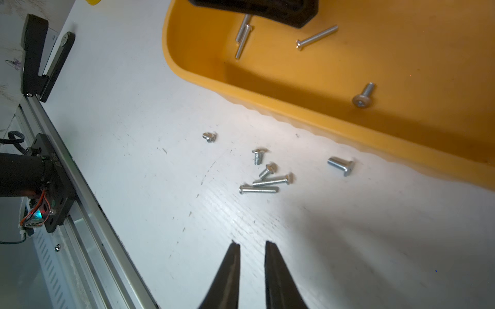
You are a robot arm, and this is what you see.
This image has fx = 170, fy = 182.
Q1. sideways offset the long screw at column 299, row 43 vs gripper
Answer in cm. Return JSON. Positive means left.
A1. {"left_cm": -4.3}

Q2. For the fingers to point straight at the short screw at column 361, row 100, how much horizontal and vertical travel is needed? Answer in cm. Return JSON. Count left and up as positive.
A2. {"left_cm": -7.9, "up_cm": 6.5}

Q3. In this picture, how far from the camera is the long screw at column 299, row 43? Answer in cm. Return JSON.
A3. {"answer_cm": 14.7}

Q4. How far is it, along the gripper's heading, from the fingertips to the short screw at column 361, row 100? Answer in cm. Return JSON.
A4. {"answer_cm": 6.2}

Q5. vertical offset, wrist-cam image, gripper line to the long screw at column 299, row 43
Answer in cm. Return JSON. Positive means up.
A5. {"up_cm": 10.0}

